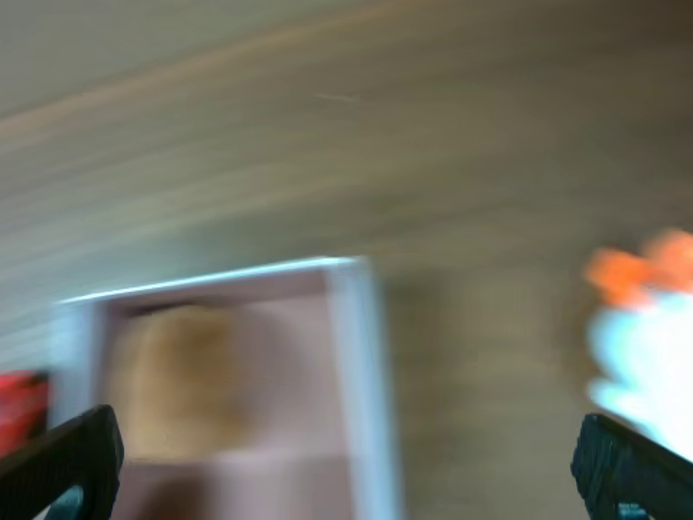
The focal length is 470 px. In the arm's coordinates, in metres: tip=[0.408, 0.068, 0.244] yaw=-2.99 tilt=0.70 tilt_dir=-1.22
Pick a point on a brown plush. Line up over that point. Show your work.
Brown plush: at (175, 377)
Where the gripper would land: (416, 396)
Offset right in the picture ≈ -0.149 m
Offset up in the picture ≈ 0.012 m
Picture right, in the arm's axes = (cos(yaw), sin(yaw)) = (cos(-2.99), sin(-2.99)) = (-0.989, -0.151)
Picture up, in the arm's axes = (-sin(yaw), cos(yaw)) = (0.151, -0.989)
Move = offset right × picture right + offset up × picture up = -0.149 × (-0.989, -0.151) + 0.012 × (0.151, -0.989) = (0.149, 0.011) m
Target = tip + move = (0.408, 0.068) + (0.149, 0.011) = (0.557, 0.079) m
Length of the move = √(0.149² + 0.011²) = 0.149 m
Lined up already (within 0.02 m)? 0.149 ≥ 0.02, so no
